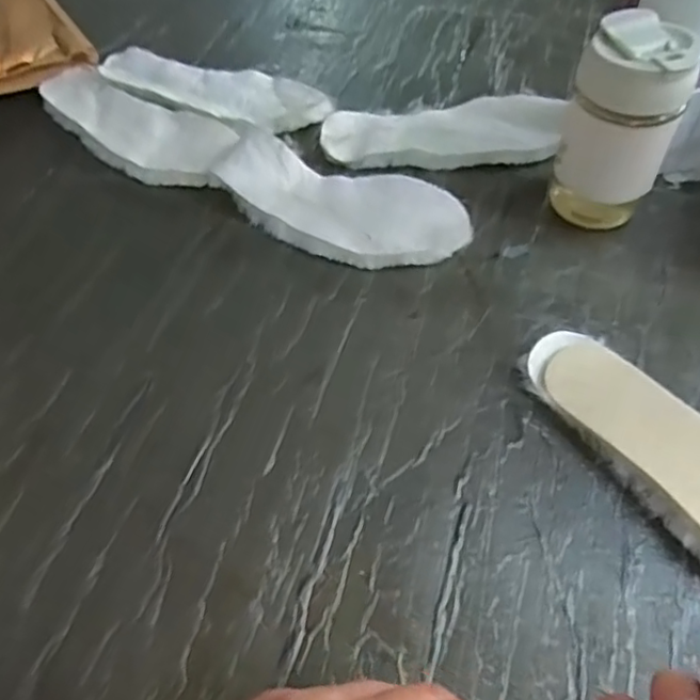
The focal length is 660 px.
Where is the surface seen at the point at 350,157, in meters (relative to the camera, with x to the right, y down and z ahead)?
(0.001, -0.183, 0.623)

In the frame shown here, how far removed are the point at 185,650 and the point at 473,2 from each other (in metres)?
0.752

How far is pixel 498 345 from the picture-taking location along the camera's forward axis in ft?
1.650

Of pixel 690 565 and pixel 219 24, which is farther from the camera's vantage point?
pixel 219 24

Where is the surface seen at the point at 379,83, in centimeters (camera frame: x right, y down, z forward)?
(3.2, -28.7, 70.8)

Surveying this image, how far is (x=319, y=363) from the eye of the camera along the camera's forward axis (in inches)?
19.72

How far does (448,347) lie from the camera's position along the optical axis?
0.504 meters

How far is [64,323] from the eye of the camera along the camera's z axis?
53.1 cm

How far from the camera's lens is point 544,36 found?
0.732m

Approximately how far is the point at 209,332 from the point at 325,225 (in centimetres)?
13.5

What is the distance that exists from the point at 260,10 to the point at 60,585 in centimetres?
67.6

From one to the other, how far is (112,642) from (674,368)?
0.421 meters

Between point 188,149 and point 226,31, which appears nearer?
point 188,149

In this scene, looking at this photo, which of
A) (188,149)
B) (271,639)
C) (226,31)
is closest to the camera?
(271,639)

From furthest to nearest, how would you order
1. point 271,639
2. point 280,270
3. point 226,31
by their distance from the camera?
1. point 226,31
2. point 280,270
3. point 271,639

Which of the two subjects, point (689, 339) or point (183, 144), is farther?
point (183, 144)

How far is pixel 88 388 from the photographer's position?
0.491 meters

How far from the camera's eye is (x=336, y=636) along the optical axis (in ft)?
1.265

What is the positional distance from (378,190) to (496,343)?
7.10 inches

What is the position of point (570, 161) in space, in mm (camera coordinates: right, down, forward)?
(182, -156, 543)

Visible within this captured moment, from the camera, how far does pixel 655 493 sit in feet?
1.355

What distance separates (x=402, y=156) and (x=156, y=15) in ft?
1.250

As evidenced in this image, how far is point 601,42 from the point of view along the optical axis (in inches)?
18.63
